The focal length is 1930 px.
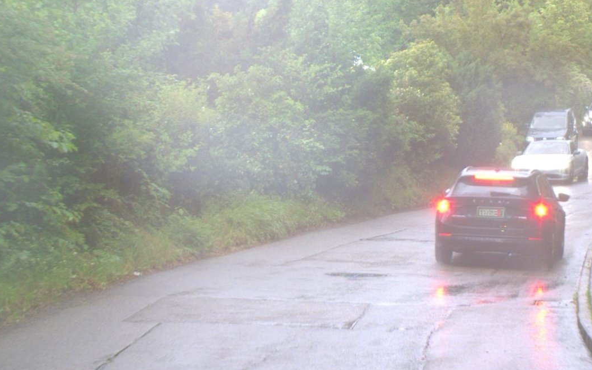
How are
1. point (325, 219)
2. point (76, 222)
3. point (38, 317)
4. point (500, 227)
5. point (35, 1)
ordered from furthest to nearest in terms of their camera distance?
point (325, 219) → point (500, 227) → point (76, 222) → point (35, 1) → point (38, 317)

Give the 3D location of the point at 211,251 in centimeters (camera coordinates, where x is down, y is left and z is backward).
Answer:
(96, 122, -2799)

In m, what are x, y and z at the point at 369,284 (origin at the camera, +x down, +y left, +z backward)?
(1.25, -0.92, -24.33)

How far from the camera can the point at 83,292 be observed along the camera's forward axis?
71.7ft

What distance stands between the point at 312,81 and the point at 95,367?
977 inches

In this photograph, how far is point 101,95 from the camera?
24689 mm

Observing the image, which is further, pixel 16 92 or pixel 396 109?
pixel 396 109

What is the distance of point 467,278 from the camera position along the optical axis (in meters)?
25.9

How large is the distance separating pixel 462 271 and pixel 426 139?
18.3 metres

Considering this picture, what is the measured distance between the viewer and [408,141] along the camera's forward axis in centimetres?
4262

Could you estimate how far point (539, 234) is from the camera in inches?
1073

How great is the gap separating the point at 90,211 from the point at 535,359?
9991 mm

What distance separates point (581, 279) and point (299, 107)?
943cm

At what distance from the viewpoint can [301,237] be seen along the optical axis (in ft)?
109

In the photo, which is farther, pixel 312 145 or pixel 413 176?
pixel 413 176

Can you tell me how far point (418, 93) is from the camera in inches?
1912

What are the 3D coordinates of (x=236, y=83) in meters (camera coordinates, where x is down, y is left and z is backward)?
(-1.85, 1.07, -35.23)

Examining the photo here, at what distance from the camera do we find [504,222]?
2737 centimetres

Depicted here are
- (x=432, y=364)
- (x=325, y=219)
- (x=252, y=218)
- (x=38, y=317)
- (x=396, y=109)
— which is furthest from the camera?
(x=396, y=109)

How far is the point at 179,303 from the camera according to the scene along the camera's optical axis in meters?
21.4

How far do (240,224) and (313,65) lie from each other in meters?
11.0

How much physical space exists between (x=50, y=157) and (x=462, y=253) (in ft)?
25.6

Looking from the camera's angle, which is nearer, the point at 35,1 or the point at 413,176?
the point at 35,1
